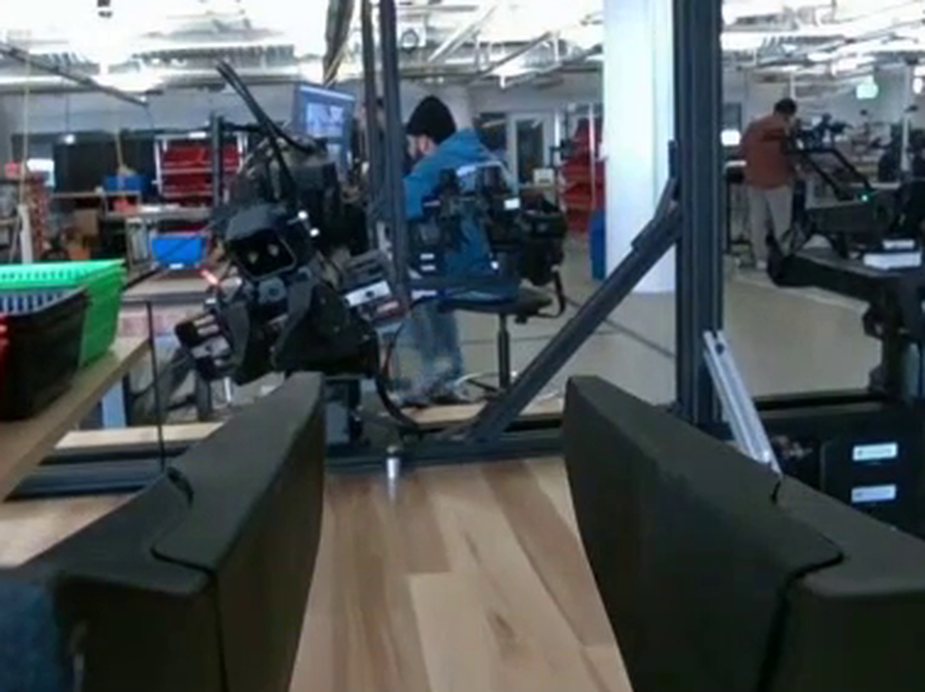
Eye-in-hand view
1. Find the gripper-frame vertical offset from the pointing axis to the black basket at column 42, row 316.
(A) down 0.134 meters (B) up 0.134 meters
(A) down 0.134 meters
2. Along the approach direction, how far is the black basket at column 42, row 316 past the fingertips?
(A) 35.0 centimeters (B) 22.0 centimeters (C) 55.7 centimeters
(A) 35.0 centimeters
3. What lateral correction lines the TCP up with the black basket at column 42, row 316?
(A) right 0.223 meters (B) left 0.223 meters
(B) left 0.223 meters
